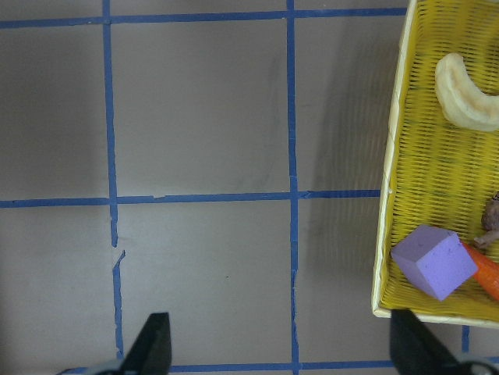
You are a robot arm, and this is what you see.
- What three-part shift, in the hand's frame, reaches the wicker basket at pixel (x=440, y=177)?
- 24.0 centimetres to the right, 4.1 centimetres up, 32.5 centimetres forward.
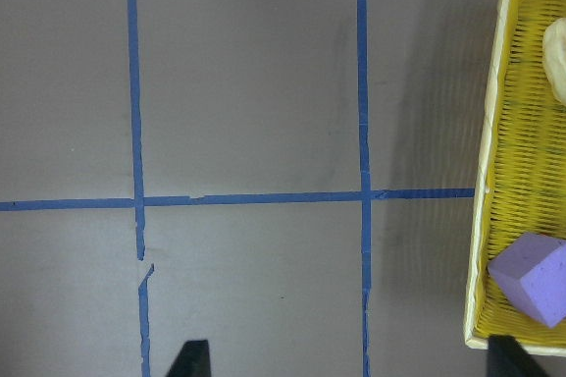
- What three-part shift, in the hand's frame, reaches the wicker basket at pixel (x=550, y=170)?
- 24.1 centimetres to the right, 4.1 centimetres up, 32.7 centimetres forward.
